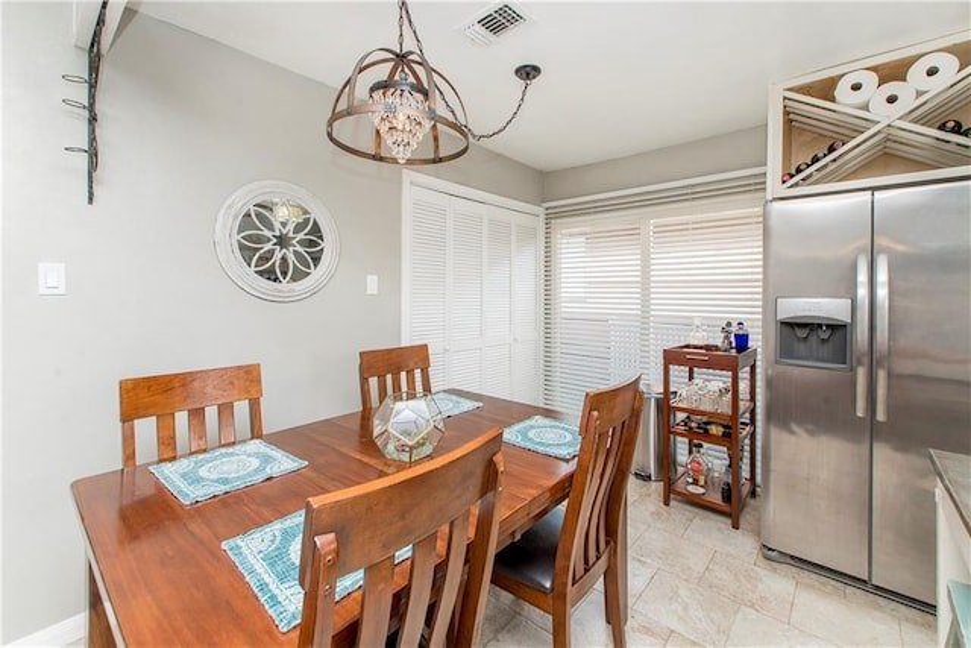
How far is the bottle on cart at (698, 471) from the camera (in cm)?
270.7
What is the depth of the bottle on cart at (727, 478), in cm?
259.0
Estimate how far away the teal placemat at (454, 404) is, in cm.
210.1
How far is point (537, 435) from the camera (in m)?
1.632
